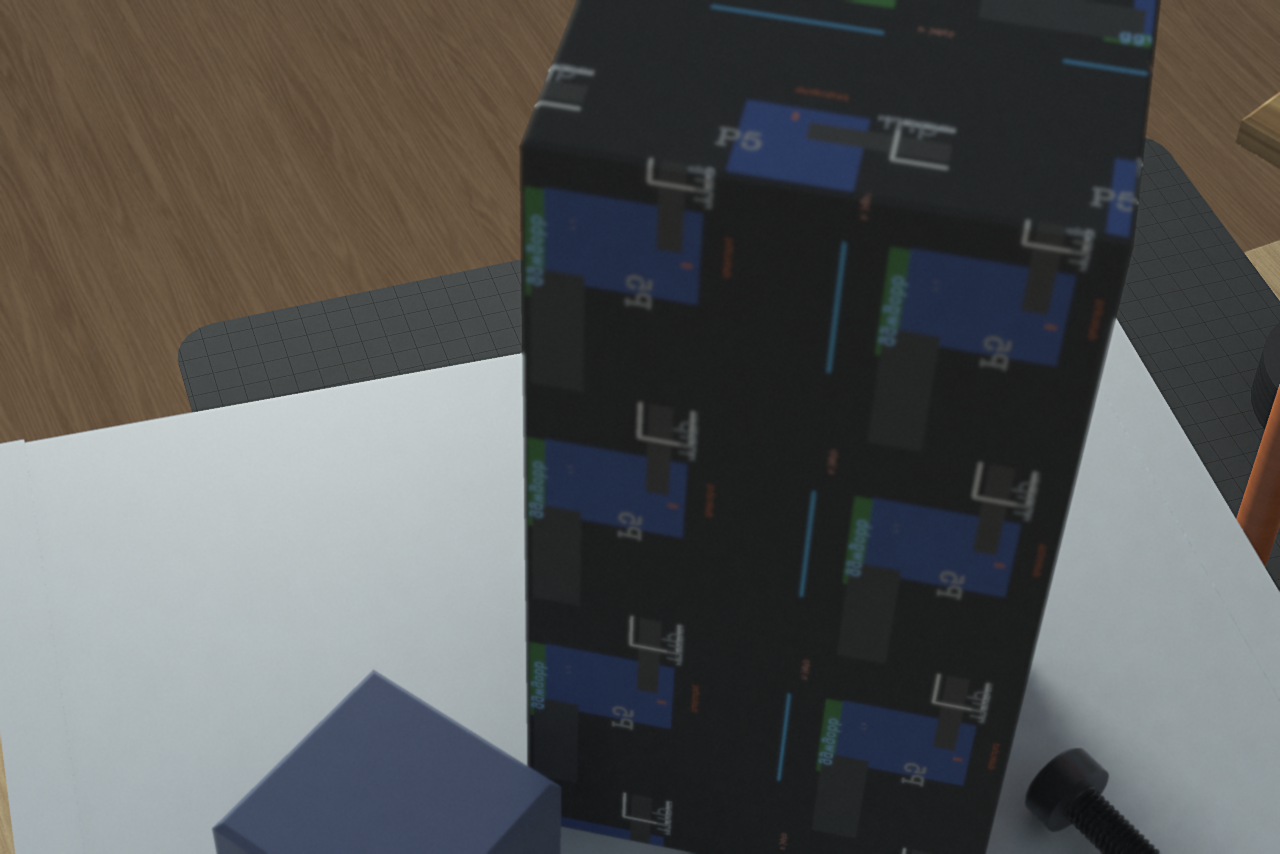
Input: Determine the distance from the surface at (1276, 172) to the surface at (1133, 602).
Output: 183.7 centimeters
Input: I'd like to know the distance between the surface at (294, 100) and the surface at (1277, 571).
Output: 165.1 centimeters
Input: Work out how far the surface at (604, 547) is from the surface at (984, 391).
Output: 7.3 centimeters
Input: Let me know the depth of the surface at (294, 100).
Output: 225.8 centimeters
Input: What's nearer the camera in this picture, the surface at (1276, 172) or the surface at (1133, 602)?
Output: the surface at (1133, 602)
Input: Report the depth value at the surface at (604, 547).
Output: 37.7 centimeters
